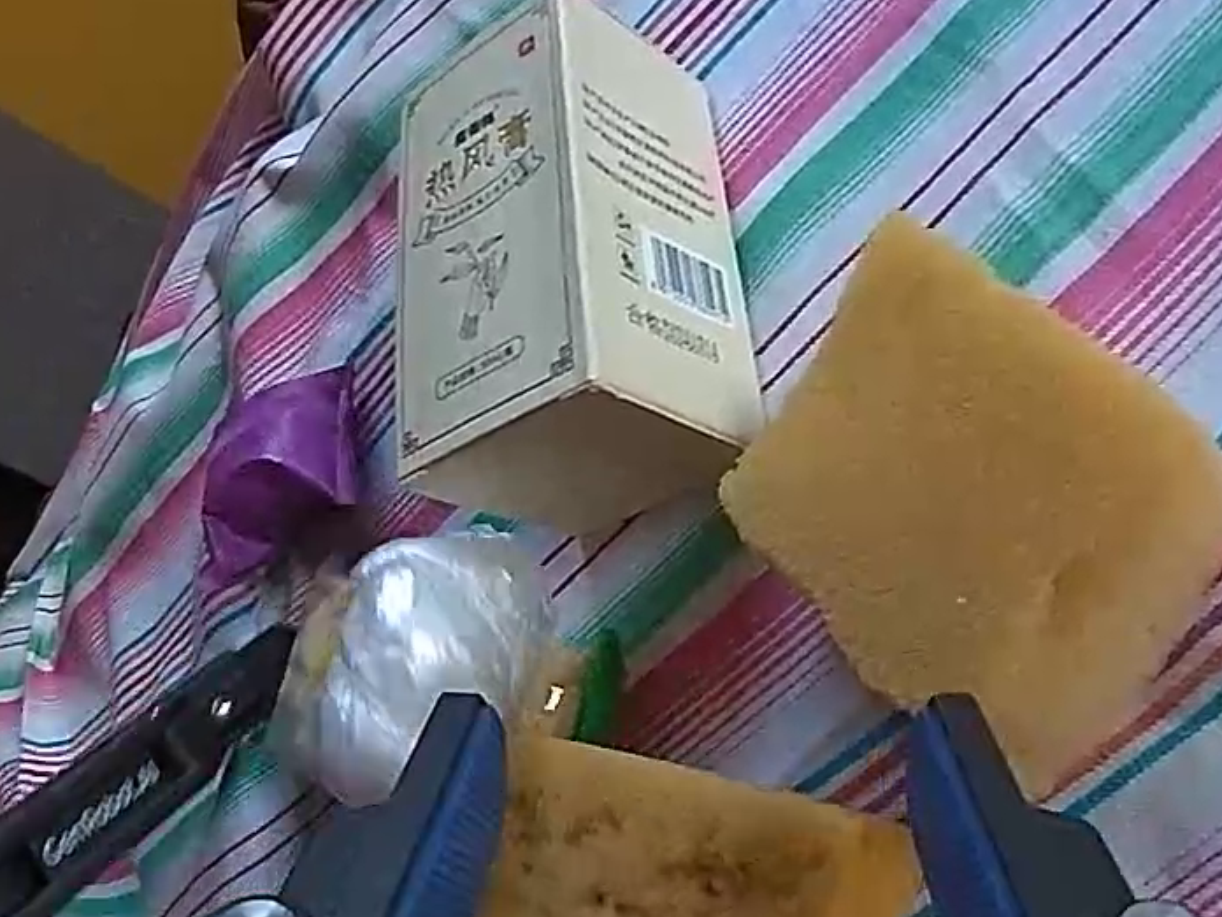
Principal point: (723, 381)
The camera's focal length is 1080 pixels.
Give three numbers, x, y, z, in mm: the position of the sponge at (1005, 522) relative to the camera, with axes x forward, y left, z up.
(135, -39, -12)
